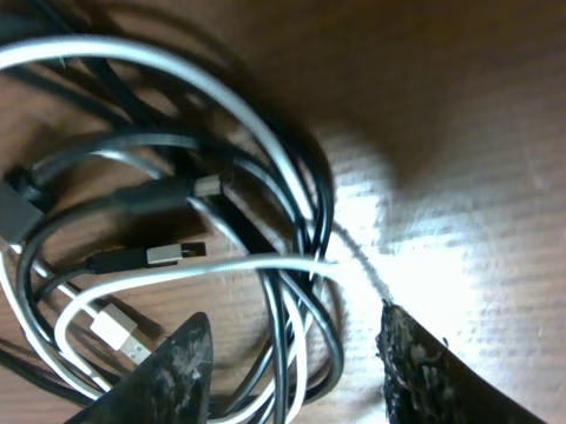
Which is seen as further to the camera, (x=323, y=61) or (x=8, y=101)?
(x=8, y=101)

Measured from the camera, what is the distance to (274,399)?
0.449 ft

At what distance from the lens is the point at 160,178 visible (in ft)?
0.364

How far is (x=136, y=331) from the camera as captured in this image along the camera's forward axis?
14.6 cm

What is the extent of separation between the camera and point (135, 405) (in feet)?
0.191

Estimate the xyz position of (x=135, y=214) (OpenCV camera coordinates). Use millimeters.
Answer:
(-48, 1, 124)

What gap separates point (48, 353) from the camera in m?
0.153

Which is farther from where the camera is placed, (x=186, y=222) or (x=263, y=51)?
(x=186, y=222)

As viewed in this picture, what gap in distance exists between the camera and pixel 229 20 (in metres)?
0.090

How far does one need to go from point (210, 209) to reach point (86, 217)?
5.1 cm

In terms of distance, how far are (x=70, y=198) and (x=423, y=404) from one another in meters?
0.118

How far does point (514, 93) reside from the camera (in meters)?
0.085

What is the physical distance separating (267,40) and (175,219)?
0.200ft

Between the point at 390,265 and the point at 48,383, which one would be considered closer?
the point at 390,265

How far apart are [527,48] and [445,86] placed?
0.058 ft

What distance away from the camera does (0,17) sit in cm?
9.7

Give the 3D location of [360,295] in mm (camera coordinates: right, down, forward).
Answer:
(24, 26, 121)

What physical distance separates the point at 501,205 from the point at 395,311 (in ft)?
0.139

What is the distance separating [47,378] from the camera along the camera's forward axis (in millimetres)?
178

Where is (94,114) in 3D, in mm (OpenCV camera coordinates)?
(-54, -28, 109)

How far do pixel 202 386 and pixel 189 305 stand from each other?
51 mm

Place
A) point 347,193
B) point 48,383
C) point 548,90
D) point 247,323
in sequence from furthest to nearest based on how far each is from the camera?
point 48,383
point 247,323
point 347,193
point 548,90

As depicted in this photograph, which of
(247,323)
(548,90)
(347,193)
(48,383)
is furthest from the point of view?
(48,383)
